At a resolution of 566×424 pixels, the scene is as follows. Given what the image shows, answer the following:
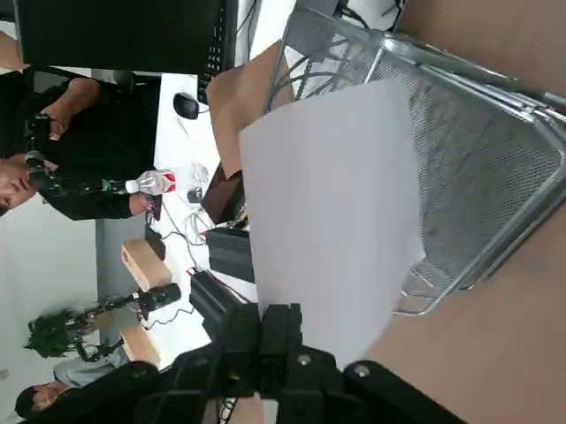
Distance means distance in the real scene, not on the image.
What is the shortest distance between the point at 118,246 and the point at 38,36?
14.977 ft

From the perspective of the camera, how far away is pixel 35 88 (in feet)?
4.968

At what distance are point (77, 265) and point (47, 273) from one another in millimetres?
350

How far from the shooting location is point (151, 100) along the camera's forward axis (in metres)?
1.577

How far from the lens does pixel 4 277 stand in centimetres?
402.7

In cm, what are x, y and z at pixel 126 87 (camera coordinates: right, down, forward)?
(-71.5, -57.3, 152.1)

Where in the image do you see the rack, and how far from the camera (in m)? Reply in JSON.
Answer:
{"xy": [478, 150], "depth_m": 0.347}

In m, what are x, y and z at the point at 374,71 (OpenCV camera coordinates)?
(0.077, -0.126, 0.297)

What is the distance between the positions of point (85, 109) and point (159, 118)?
2.106 feet

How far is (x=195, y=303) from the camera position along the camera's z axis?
1119mm

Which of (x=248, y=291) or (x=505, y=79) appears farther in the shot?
(x=248, y=291)

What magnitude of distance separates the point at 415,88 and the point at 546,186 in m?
0.161

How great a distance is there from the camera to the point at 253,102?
76.7cm

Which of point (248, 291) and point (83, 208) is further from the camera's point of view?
point (83, 208)

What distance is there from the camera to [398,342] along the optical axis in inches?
25.86

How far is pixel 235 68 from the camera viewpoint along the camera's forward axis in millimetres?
797

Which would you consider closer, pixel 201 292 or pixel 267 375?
pixel 267 375

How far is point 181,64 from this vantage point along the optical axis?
66.3cm
